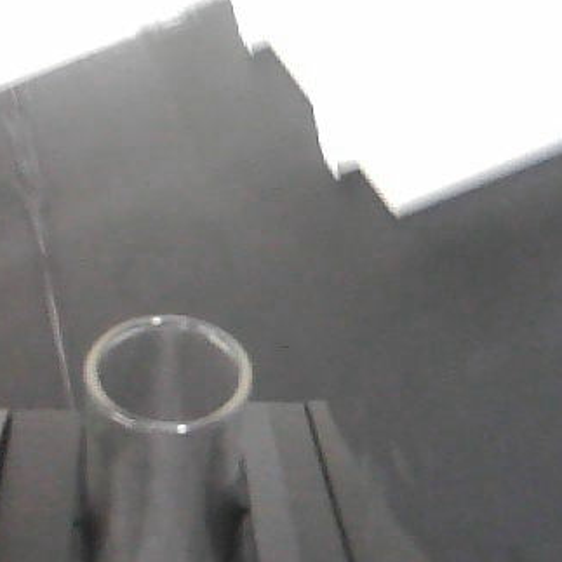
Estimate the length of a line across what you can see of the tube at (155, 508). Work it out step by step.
Physical size ≈ 1.7 cm
Edges: (86, 508), (235, 508)
Apparent size = 235 − 86 = 149 px
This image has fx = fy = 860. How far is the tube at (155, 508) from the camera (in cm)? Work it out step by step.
Depth = focal length × physical size / apparent size = 860 × 1.7 / 149 = 9.8 cm
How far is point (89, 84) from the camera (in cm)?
58.1
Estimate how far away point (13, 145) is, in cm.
55.6
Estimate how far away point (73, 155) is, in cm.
52.2
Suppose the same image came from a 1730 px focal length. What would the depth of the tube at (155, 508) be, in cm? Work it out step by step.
Depth = focal length × physical size / apparent size = 1730 × 1.7 / 149 = 19.7 cm
